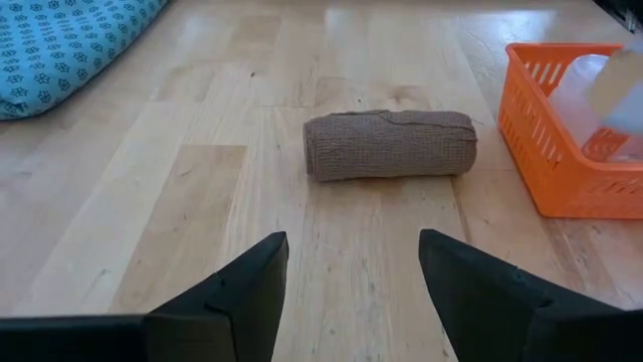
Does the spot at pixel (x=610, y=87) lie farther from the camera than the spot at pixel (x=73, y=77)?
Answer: nope
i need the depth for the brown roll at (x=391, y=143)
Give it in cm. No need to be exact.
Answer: 19 cm
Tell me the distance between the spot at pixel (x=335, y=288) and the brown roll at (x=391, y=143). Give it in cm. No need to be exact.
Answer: 9 cm
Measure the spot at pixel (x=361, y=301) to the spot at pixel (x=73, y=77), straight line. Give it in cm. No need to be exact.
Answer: 29 cm
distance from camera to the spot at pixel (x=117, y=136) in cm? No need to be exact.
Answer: 25 cm
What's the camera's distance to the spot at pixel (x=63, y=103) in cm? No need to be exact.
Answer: 27 cm
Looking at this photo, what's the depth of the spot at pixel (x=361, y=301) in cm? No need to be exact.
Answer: 17 cm
